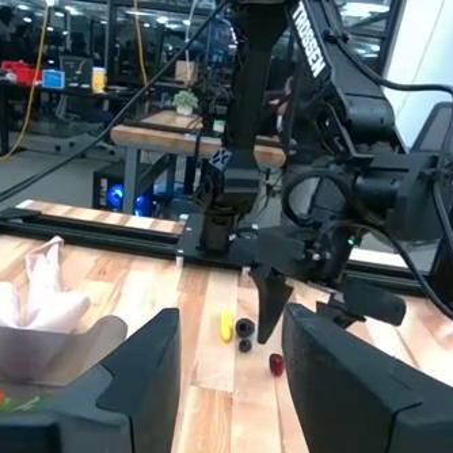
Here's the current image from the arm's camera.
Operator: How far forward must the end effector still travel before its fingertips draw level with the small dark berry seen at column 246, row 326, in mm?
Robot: 369 millimeters
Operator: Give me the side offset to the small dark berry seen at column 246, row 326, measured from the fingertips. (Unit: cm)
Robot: Right: 5.7 centimeters
